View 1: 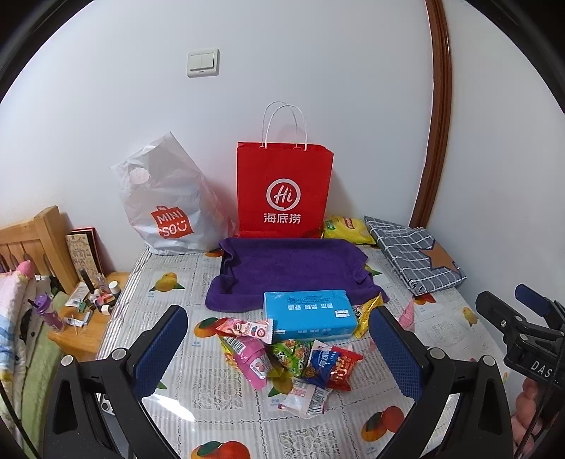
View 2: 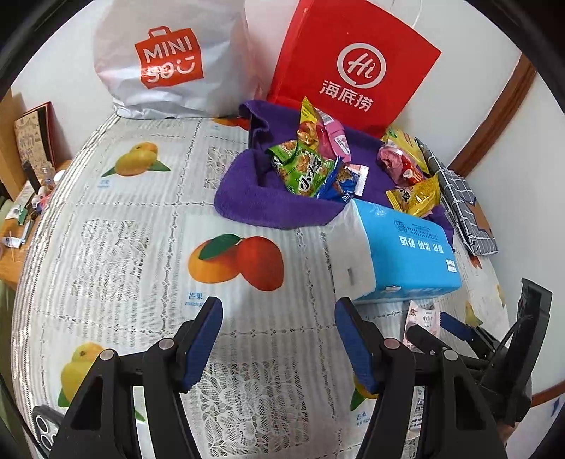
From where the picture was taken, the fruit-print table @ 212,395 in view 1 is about 25 cm away.
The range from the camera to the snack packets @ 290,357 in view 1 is 30 cm.
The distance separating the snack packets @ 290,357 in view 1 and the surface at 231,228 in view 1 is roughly 40 cm.
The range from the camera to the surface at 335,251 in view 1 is 58 cm.
